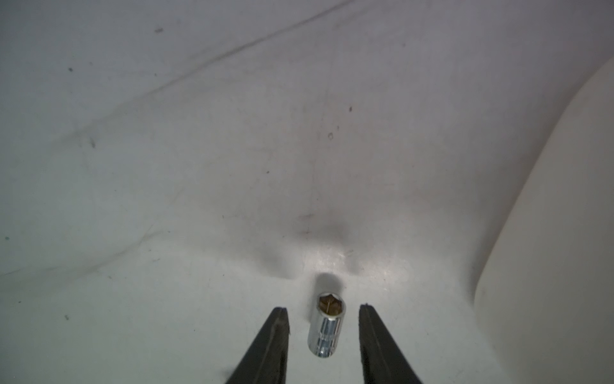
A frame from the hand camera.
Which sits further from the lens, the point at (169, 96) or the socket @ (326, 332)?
the socket @ (326, 332)

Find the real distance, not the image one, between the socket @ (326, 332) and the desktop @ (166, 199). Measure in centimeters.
9.5 cm

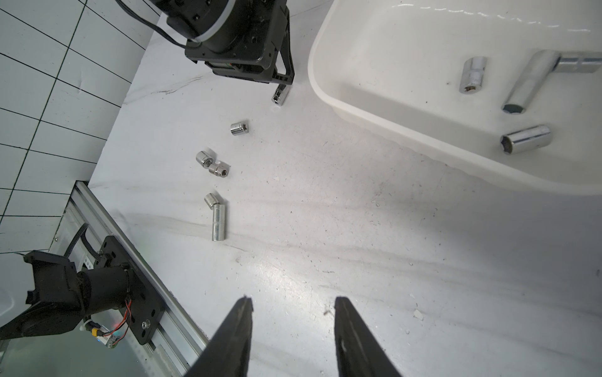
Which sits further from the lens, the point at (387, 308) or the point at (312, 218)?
the point at (312, 218)

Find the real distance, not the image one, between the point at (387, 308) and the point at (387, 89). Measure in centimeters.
21.9 cm

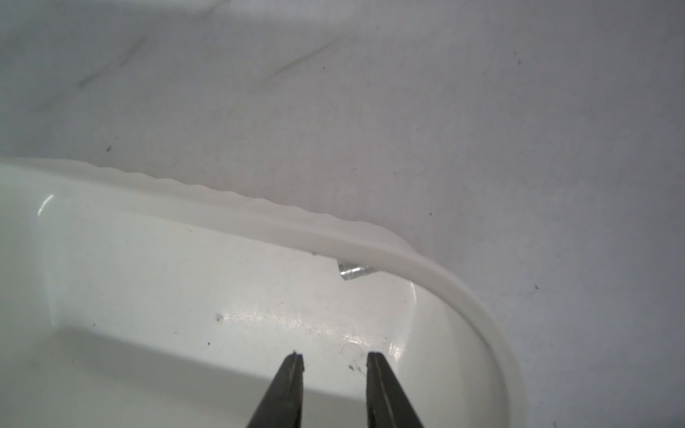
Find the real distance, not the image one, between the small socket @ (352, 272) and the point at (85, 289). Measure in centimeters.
16.3 cm

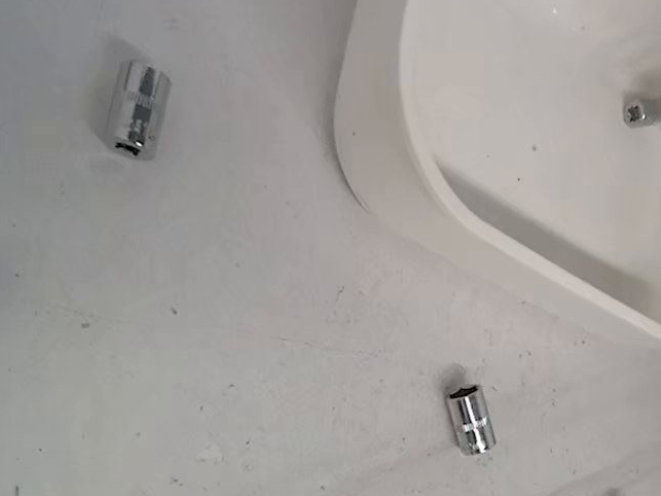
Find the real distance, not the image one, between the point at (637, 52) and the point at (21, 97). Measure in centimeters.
31.1 cm

